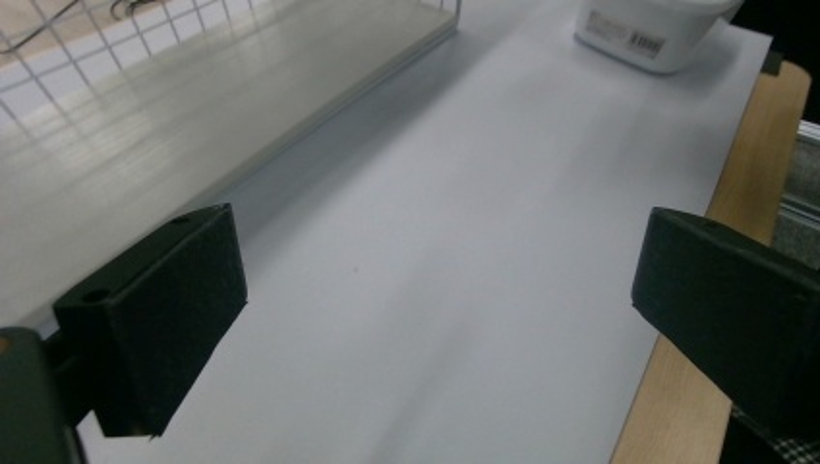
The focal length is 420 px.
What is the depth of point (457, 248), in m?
0.244
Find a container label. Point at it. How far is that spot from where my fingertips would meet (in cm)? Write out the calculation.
Where the fingertips would meet: pixel (447, 239), depth ≈ 11.2 cm
Container label: pixel (644, 43), depth ≈ 35.0 cm
Forward = object depth - fingertip depth = 35.0 - 11.2 = 23.8 cm
Right of the fingertips ≈ 18.7 cm
Down from the fingertips ≈ -16.1 cm
Distance = sqrt(forward^2 + right^2 + down^2) = sqrt(23.8^2 + 18.7^2 + (-16.1)^2) = 34.3 cm
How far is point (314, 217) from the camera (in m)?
0.255
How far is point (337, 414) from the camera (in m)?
0.187
